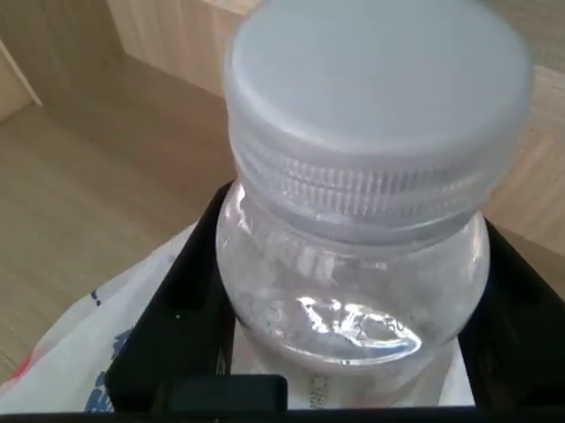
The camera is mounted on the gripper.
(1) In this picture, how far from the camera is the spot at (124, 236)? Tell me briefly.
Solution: About 39 cm.
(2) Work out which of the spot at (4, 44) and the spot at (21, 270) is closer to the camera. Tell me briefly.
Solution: It looks like the spot at (21, 270) is nearer.
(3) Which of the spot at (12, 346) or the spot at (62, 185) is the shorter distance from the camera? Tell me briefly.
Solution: Going with the spot at (12, 346).
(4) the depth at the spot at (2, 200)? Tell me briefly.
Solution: It's roughly 41 cm from the lens.
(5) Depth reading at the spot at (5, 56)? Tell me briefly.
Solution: It's about 47 cm away.
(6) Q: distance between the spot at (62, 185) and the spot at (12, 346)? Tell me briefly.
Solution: That's roughly 17 cm.
